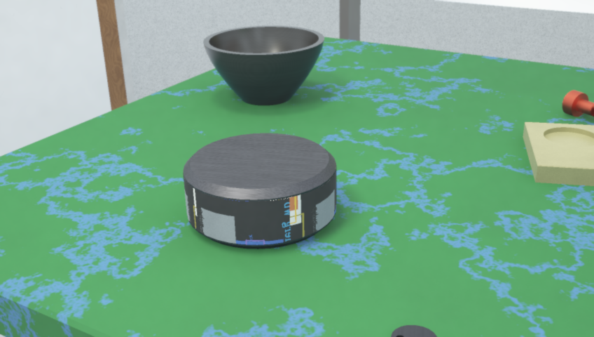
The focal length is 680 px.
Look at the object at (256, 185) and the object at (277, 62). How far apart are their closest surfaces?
12 cm

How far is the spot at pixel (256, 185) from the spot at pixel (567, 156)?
21 cm

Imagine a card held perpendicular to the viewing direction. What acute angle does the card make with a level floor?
66 deg

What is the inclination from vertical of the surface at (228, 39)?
18 deg

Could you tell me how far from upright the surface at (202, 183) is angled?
47 deg

